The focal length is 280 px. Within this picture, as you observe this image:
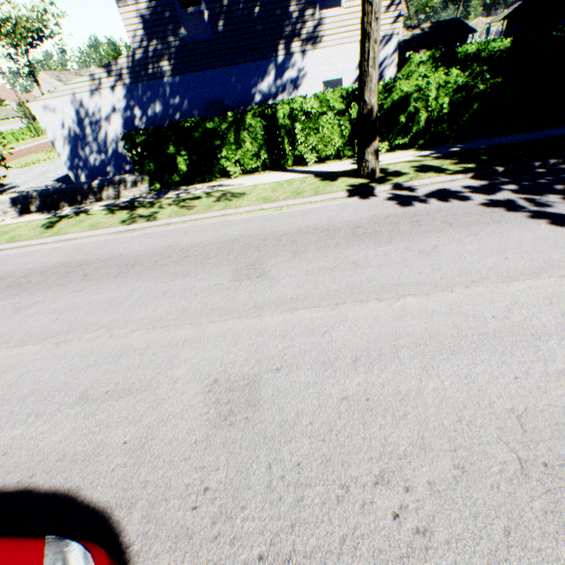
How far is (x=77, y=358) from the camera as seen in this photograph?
432 cm

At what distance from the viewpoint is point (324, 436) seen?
9.52ft

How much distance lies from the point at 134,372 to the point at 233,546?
2498mm

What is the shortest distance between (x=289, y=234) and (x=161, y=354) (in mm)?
3810

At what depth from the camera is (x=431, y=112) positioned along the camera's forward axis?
32.0 ft

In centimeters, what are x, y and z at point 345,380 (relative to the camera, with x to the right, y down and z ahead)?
(75, 117, 338)

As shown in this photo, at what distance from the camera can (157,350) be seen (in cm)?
422

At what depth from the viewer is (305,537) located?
231cm

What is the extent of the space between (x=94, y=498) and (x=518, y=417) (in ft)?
13.9

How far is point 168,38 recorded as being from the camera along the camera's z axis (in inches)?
421

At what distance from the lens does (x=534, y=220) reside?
555 cm

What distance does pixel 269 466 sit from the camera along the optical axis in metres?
2.76

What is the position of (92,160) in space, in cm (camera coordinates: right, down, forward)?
(-884, -568, 1313)

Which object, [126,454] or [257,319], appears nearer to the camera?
[126,454]

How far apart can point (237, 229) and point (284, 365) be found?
4.45 metres

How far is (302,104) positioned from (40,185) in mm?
15103

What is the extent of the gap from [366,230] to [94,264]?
648 cm

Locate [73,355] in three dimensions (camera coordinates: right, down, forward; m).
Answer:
(-3.25, 1.13, 4.40)

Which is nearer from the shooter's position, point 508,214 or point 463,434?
point 463,434

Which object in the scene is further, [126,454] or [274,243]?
[274,243]

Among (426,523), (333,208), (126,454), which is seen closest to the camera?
(426,523)

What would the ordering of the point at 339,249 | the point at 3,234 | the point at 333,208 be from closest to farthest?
1. the point at 339,249
2. the point at 333,208
3. the point at 3,234

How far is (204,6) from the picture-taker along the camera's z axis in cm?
1020
